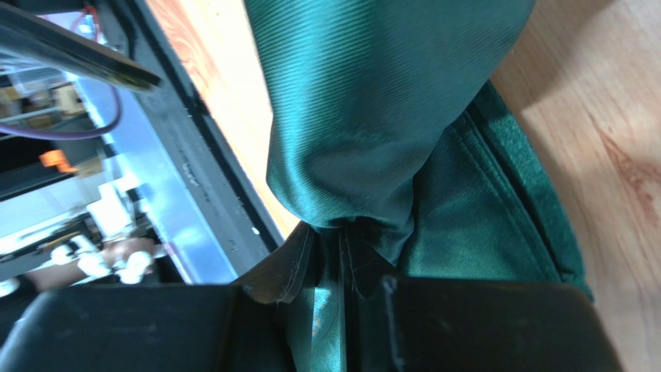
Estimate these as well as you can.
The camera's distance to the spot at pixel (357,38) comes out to 6.6 centimeters.
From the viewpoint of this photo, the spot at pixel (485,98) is 9.1 centimeters away.
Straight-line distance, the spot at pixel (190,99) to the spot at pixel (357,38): 25.6 centimeters.
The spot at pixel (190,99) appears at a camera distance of 28.6 centimeters.
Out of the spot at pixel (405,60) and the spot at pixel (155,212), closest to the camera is the spot at pixel (405,60).
